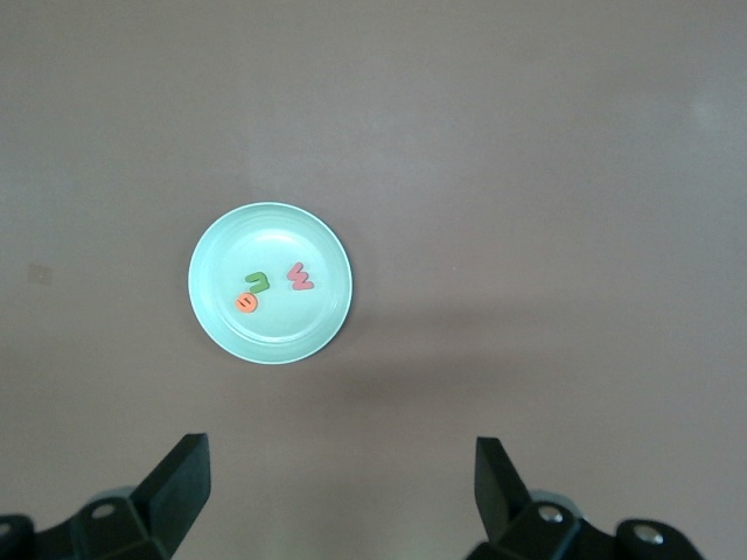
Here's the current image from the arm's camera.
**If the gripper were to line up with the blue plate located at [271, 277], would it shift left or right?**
left

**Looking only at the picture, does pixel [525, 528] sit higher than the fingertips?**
no

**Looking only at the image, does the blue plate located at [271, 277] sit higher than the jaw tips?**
yes

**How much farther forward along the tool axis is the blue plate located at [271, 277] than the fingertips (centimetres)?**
40.8 cm

